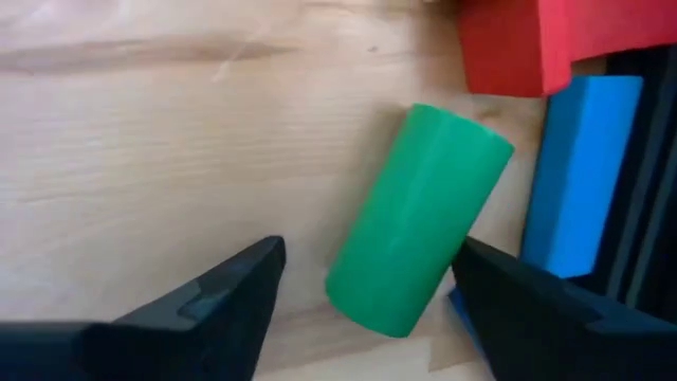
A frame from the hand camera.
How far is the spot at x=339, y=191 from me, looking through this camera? 0.105 m
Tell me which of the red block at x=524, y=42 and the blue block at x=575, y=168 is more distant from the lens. The blue block
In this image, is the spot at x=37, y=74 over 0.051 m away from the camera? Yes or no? Yes
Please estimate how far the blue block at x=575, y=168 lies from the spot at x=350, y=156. 0.071 m
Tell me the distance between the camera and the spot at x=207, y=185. 0.094 m
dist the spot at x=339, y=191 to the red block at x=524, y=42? 0.061 m
